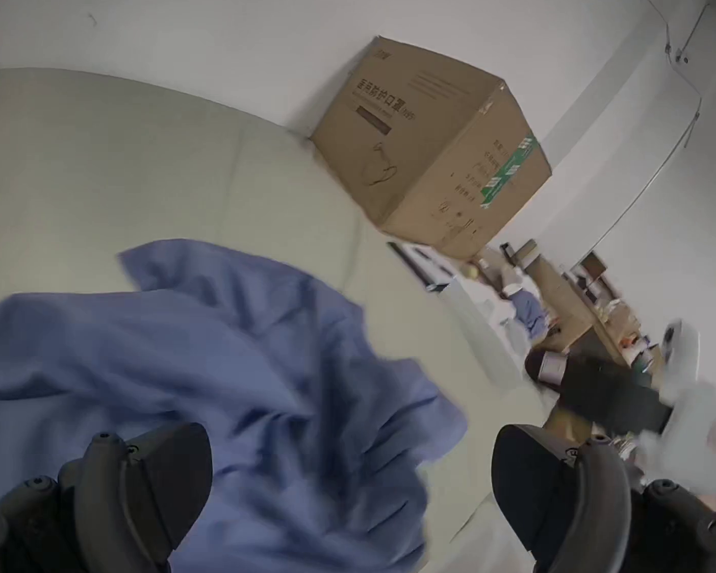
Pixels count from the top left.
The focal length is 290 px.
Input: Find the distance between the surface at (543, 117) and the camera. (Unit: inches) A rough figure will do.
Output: 56 inches.
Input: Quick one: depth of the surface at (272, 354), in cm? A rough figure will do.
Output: 25 centimetres.
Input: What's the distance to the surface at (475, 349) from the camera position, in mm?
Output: 578 millimetres.
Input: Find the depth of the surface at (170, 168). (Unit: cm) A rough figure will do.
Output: 39 centimetres.
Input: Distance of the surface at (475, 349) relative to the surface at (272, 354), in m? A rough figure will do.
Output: 0.47 metres.
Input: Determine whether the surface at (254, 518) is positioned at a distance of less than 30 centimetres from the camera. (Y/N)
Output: Y.
